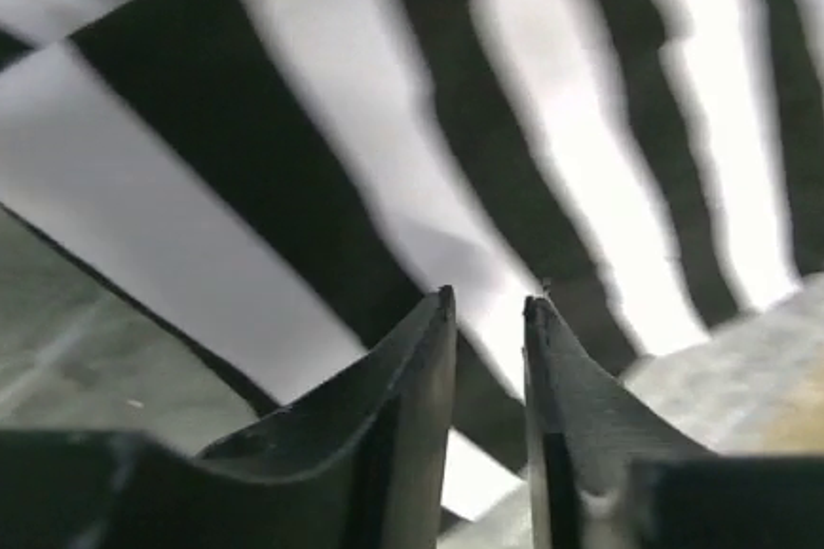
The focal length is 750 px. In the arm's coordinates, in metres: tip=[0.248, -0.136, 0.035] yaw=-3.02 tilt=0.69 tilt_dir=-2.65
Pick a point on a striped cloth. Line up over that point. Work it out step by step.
Striped cloth: at (602, 35)
Going straight down, the gripper lands at: (429, 252)
Offset right in the picture ≈ 0.047 m
Offset up in the picture ≈ 0.039 m
Picture right, in the arm's axes = (cos(yaw), sin(yaw)) = (cos(-3.02), sin(-3.02)) = (-0.993, -0.121)
Picture up, in the arm's axes = (-sin(yaw), cos(yaw)) = (0.121, -0.993)
Move = offset right × picture right + offset up × picture up = 0.047 × (-0.993, -0.121) + 0.039 × (0.121, -0.993) = (-0.042, -0.044) m
New position = tip + move = (0.248, -0.136) + (-0.042, -0.044) = (0.206, -0.180) m
Distance to move = √((-0.042)² + (-0.044)²) = 0.061 m
Already lined up (within 0.02 m)? 0.061 ≥ 0.02, so no
